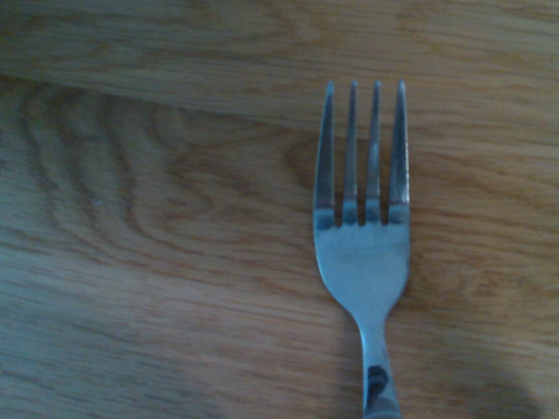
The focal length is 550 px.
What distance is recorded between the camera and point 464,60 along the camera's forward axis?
184 millimetres

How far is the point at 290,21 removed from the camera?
185 mm

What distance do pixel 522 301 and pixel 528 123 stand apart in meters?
0.057

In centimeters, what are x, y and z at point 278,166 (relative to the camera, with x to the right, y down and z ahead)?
(0.0, -1.4, 17.5)

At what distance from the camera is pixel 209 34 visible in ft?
0.603

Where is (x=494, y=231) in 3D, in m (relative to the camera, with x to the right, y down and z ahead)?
(0.066, 0.007, 0.172)

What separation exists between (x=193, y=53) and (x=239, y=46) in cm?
1.5

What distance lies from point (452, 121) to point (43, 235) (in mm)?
133

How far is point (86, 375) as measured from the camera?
0.530 ft

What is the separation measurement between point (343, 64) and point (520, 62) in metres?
0.059

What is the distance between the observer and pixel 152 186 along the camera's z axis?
6.81 inches

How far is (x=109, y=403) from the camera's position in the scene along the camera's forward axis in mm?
160

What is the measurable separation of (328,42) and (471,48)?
4.8cm

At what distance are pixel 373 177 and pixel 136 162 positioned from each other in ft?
0.245

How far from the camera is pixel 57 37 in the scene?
0.182 metres

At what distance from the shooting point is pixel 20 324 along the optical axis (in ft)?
0.538

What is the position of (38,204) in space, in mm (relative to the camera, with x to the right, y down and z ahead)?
(-74, -1, 171)

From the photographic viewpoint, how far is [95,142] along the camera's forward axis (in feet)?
0.576
